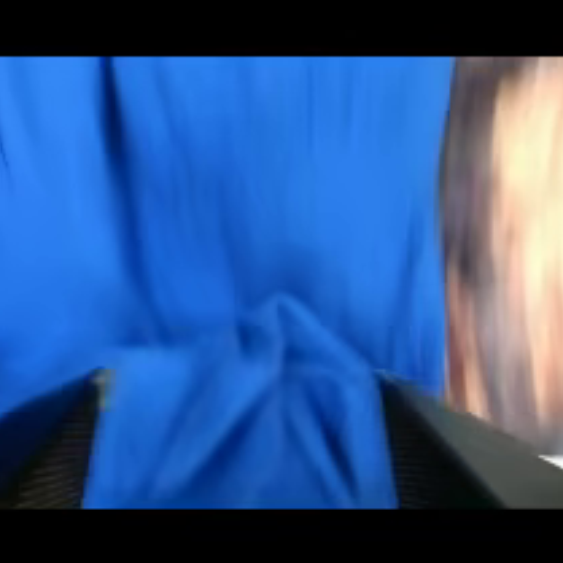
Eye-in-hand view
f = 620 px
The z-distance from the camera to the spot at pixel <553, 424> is 32.2 cm.
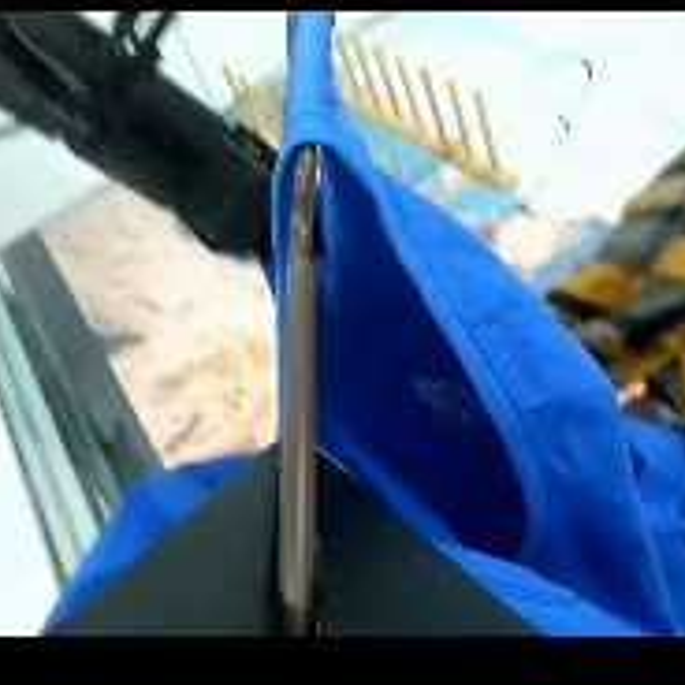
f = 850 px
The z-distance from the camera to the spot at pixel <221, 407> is 73.0 cm.
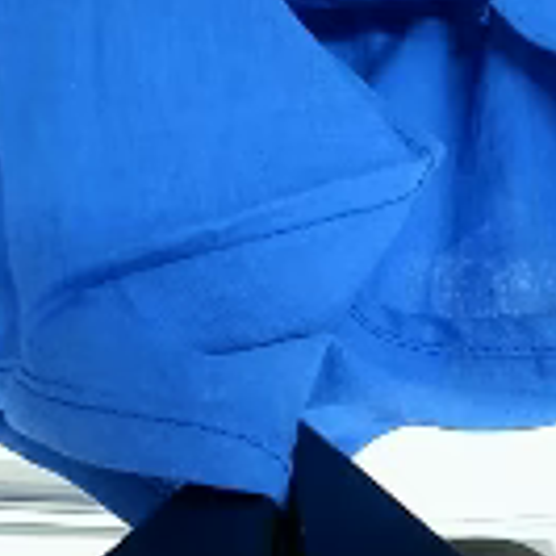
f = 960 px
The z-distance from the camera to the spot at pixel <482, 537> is 43.7 cm.
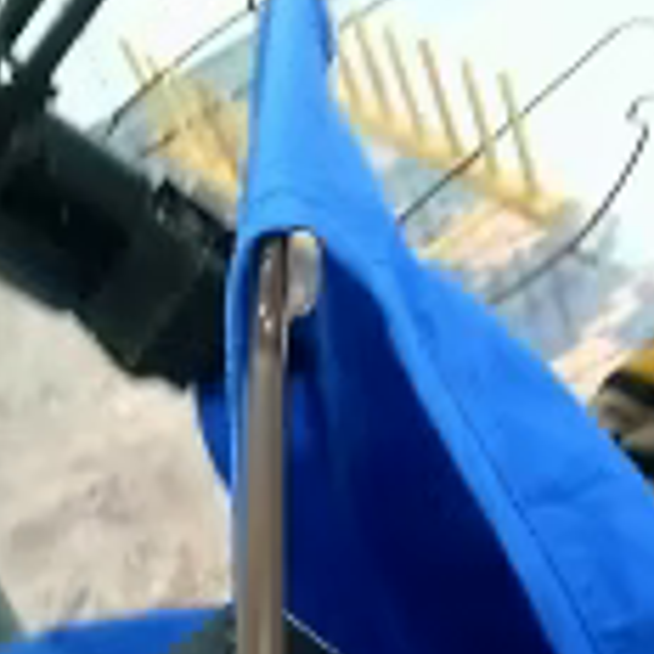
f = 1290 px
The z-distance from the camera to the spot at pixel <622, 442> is 65.3 cm.
